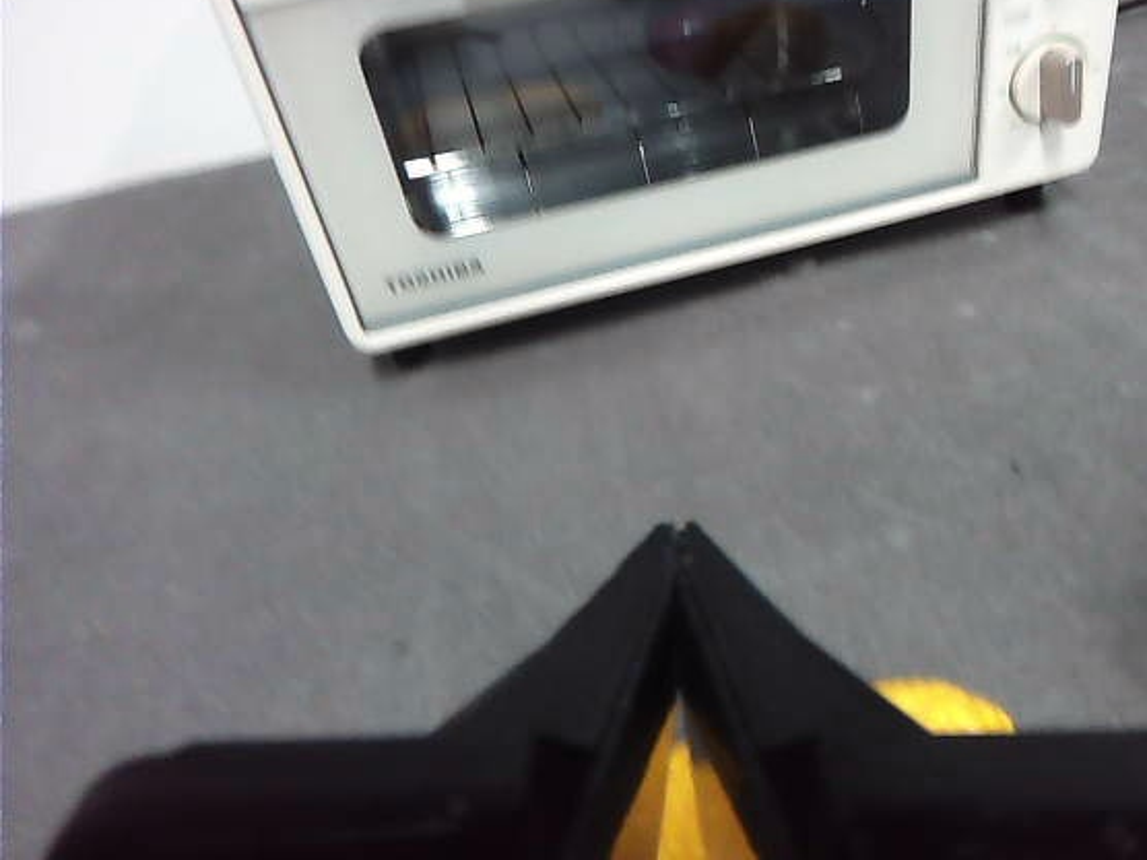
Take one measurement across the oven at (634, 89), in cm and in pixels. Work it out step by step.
Actual size ≈ 35.9 cm
Endpoints: (265, 122), (1110, 48)
Apparent size = √((1110 − 265)² + (122 − 48)²) = 848 px
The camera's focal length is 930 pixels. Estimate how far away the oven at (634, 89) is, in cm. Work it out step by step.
Distance = focal length × actual size ÷ apparent size = 930 × 35.9 ÷ 848 = 39.4 cm
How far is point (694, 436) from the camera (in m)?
0.378
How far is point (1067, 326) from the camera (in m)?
0.405
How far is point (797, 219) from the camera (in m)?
0.439
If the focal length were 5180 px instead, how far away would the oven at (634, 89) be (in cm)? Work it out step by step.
Distance = focal length × actual size ÷ apparent size = 5180 × 35.9 ÷ 848 = 219.3 cm
